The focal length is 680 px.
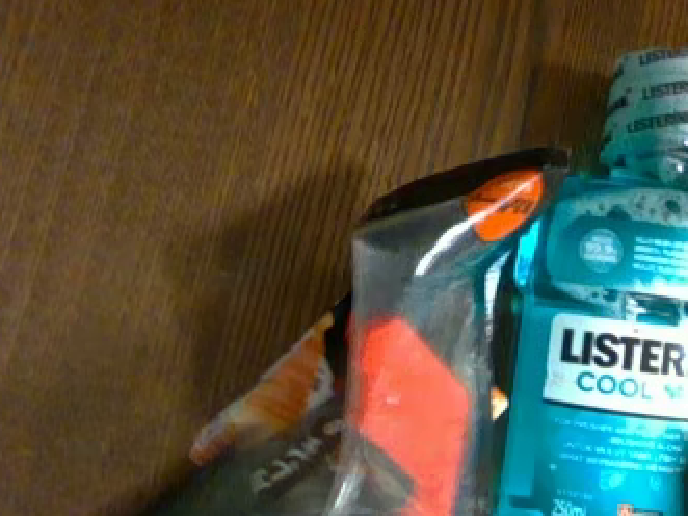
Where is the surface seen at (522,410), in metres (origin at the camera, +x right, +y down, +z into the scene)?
(0.051, 0.044, 0.189)

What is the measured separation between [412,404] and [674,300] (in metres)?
0.08

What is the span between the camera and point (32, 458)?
227mm

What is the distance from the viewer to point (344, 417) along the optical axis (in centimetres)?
14.8

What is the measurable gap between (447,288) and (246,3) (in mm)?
132

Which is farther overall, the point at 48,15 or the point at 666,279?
the point at 48,15

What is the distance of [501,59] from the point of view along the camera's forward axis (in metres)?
0.22

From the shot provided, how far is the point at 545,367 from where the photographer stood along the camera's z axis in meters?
0.18

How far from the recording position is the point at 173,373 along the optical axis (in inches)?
8.83

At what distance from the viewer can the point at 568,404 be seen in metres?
0.18

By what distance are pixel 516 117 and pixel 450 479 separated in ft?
0.40

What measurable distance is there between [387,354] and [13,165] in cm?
15.0

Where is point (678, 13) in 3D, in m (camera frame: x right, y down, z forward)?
(0.116, -0.085, 0.213)

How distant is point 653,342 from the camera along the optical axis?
6.88 inches

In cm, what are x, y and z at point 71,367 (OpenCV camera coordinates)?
(-8.2, 3.3, 22.7)

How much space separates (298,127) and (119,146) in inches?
2.23

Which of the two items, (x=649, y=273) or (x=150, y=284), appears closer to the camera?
(x=649, y=273)

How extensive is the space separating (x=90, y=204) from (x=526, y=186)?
143 mm

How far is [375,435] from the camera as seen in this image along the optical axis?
0.479 ft

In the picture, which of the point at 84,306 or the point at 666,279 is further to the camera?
the point at 84,306

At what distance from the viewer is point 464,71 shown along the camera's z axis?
0.720 ft
